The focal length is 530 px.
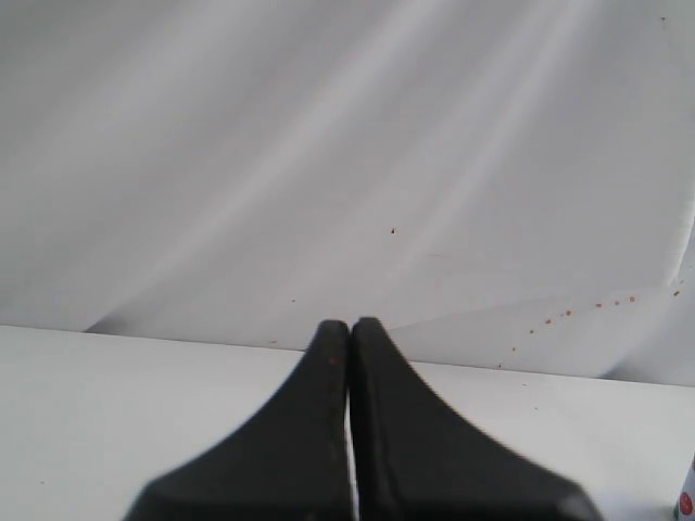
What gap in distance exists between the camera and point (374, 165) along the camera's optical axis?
0.65m

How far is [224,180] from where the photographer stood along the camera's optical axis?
65.2 cm

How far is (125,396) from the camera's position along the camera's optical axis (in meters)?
0.61

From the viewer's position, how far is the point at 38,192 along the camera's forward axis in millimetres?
653

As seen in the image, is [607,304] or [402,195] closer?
[402,195]

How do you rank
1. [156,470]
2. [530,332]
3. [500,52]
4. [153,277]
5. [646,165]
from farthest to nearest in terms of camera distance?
1. [530,332]
2. [153,277]
3. [646,165]
4. [500,52]
5. [156,470]

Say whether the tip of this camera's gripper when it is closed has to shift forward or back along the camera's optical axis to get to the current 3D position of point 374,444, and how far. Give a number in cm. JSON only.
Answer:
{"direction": "back", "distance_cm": 4.9}

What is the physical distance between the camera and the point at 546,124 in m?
0.63

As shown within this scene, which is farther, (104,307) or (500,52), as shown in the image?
(104,307)

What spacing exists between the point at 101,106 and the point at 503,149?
46.8cm

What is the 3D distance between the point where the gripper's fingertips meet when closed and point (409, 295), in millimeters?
622

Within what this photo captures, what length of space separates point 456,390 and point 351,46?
457 mm

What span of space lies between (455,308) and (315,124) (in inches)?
12.69

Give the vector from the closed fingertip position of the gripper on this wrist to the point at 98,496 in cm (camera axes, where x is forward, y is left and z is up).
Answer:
(35.2, 21.7, -19.5)

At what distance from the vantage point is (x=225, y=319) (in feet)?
2.44

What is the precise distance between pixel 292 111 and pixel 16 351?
1.479ft

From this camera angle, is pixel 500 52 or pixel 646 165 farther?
pixel 646 165

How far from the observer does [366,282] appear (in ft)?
2.37

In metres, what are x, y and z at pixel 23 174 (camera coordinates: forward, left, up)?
(0.642, 0.383, 0.074)

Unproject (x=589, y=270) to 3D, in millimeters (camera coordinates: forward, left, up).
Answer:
(721, -327, -46)

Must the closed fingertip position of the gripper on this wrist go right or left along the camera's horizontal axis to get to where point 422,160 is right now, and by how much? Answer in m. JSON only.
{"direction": "right", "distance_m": 0.092}

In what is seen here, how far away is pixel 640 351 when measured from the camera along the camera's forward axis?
78.4 centimetres

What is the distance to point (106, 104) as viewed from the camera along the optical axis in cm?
60.8

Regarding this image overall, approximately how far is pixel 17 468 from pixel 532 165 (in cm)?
62.5

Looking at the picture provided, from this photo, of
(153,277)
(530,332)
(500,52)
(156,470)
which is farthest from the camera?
(530,332)

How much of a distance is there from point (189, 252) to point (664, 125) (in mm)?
598

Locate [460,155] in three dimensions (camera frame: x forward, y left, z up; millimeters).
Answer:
(646, -139, 98)
